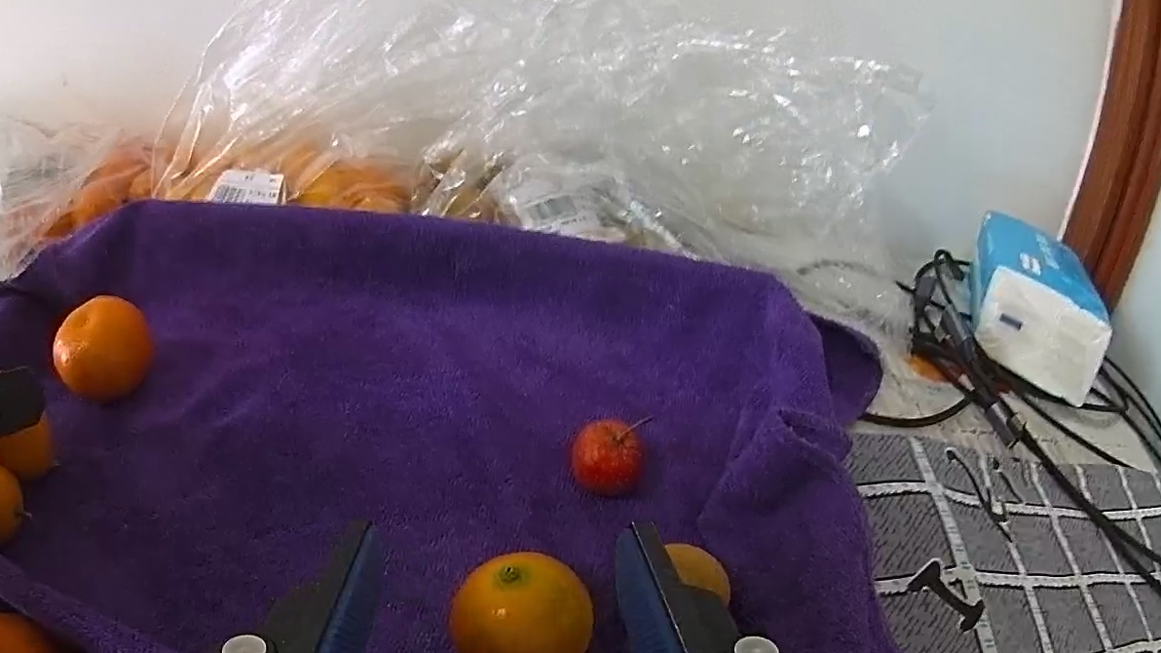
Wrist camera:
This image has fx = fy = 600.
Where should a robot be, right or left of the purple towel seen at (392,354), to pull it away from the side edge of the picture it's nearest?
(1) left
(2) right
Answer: (2)
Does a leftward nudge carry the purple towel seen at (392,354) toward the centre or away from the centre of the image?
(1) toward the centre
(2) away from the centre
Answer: (2)
